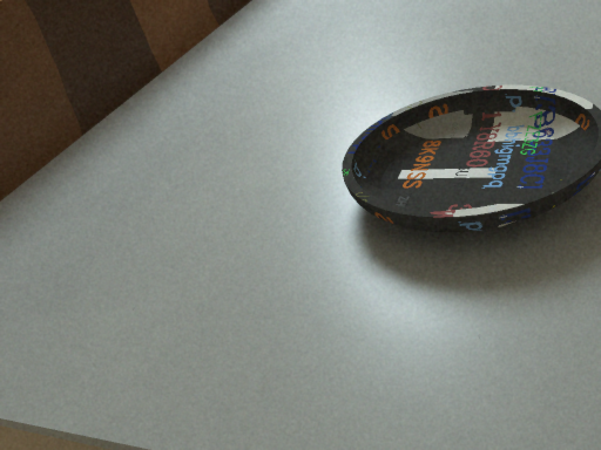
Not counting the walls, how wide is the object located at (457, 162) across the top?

11.3cm

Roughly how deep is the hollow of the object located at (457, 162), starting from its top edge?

1.5cm

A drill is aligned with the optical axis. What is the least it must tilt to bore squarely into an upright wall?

32 deg

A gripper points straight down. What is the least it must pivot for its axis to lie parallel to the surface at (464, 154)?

90 deg

